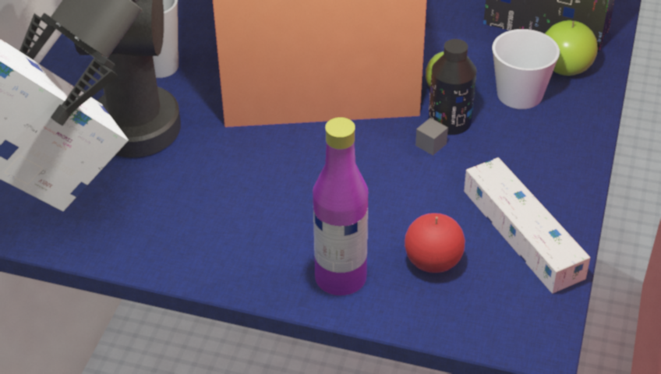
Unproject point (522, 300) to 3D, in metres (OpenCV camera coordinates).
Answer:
(0.219, 0.129, 1.338)

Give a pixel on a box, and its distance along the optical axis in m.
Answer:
(526, 225), 1.369 m

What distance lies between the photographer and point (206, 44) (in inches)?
66.32

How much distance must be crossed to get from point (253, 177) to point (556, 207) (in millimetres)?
380

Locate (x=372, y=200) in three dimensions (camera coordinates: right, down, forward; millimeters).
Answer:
(53, 17, 1455)

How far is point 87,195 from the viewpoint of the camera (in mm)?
1465

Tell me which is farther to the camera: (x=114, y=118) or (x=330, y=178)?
(x=114, y=118)

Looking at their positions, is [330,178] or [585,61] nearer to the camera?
[330,178]

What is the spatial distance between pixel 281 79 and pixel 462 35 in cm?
32.6

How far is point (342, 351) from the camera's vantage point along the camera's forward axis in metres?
2.301

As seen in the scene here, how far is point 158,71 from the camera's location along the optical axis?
1623mm

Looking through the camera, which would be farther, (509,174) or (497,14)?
(497,14)

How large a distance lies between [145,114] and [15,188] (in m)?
0.188

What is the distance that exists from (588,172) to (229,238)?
0.463 m

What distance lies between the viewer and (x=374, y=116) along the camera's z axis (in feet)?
5.130

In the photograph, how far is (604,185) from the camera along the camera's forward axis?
1.471 meters

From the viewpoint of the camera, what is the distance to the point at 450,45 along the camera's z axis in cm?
147.5

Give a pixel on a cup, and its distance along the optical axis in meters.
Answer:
(524, 55), 1.595 meters

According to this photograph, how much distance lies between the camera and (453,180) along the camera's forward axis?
4.854 ft
